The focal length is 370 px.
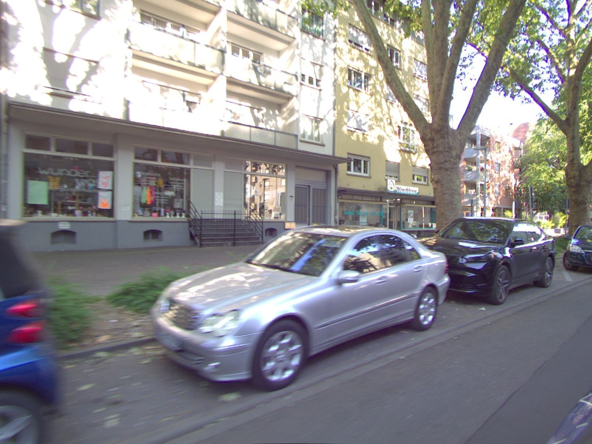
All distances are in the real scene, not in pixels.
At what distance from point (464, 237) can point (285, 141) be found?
13257 mm

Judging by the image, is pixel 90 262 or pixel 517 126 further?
pixel 517 126

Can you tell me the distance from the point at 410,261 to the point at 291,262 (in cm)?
168

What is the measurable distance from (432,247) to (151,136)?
43.0 feet

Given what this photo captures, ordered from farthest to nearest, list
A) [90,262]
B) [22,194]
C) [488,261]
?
[22,194] → [90,262] → [488,261]

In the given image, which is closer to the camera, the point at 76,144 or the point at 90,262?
the point at 90,262

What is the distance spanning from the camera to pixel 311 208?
21.5m

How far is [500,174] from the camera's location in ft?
172

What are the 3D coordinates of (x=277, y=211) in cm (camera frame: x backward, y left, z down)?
(-2024, 102, -58)

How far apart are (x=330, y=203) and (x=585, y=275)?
1365cm

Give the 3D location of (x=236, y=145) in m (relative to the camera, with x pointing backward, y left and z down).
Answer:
(-17.29, 2.82, -3.45)

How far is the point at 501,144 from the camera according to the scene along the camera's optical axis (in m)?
52.7

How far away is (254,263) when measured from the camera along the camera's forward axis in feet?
14.7

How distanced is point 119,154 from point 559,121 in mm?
21326

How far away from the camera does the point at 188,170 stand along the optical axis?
17290mm

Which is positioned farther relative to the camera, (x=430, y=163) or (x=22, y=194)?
(x=22, y=194)

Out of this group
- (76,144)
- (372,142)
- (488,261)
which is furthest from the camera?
(372,142)

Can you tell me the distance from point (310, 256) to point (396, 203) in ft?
76.1

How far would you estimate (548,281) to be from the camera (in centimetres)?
865

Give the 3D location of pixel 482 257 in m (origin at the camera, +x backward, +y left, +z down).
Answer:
(-6.76, -3.44, 0.63)

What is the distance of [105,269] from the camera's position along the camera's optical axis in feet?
31.6

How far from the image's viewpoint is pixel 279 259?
211 inches

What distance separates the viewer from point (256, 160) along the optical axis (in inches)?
740
